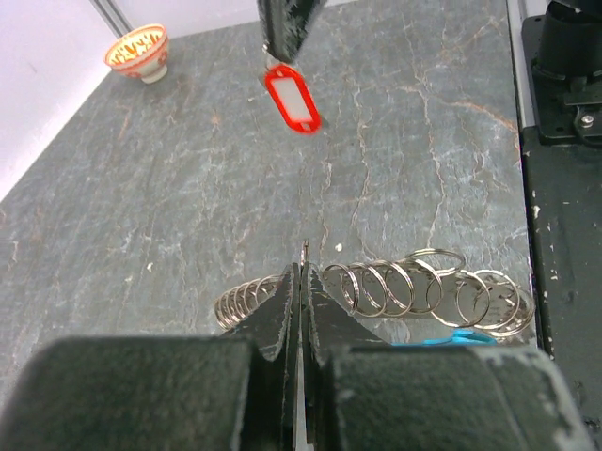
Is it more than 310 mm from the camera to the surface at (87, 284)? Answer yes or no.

yes

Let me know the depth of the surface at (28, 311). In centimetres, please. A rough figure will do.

40 cm

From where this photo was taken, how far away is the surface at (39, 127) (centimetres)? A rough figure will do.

64 cm

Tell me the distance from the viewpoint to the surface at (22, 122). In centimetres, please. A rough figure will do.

61 cm

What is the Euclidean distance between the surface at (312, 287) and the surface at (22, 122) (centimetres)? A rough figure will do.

72 cm

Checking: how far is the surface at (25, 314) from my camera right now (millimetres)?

400 mm

